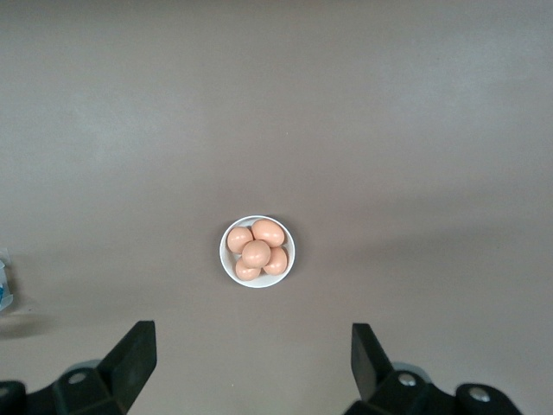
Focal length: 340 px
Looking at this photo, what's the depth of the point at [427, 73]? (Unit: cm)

53 cm.

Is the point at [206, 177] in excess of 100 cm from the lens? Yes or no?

No.

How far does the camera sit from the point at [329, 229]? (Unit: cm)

57 cm.

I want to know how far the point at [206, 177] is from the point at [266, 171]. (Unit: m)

0.10 m.

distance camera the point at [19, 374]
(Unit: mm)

609 mm.

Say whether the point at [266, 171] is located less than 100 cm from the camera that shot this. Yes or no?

Yes.

